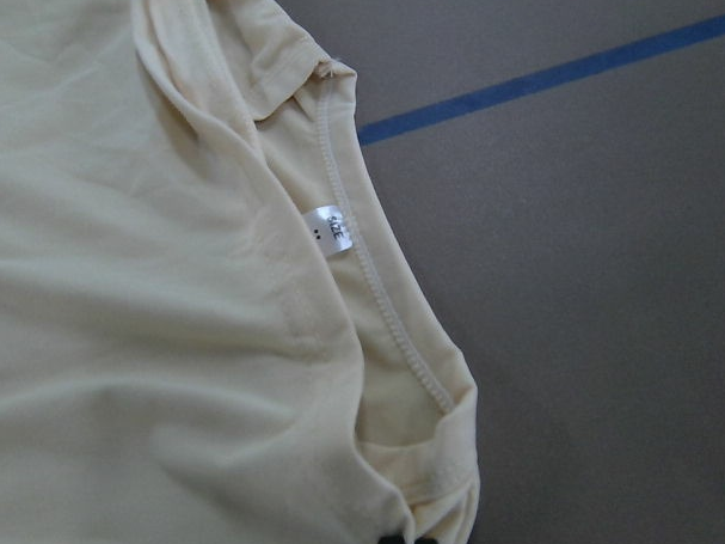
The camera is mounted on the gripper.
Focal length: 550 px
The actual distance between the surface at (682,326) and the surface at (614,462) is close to 5.0 centimeters.
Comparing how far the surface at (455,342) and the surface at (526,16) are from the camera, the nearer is the surface at (455,342).
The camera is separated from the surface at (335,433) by 16.6 centimeters.
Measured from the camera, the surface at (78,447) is 18.7 centimeters away.
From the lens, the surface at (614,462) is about 16.5 centimeters away.
